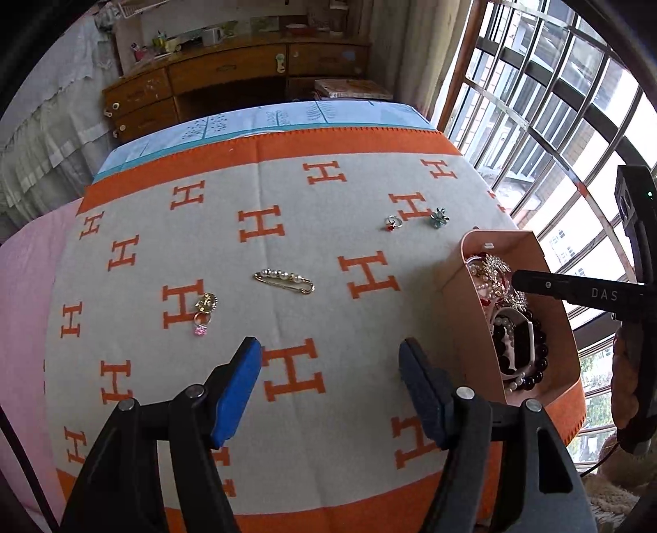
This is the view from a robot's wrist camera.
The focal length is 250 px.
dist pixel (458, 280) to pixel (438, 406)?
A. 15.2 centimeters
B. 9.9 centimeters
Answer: A
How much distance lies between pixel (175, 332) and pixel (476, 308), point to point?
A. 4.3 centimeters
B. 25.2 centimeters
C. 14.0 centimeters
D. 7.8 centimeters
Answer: B
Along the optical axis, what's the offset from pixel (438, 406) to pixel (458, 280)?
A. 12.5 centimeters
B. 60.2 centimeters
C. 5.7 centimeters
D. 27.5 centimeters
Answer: A
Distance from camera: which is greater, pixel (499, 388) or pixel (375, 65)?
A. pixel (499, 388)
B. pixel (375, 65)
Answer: B
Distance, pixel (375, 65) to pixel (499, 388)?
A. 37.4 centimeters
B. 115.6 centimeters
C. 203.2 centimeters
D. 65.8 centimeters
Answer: B
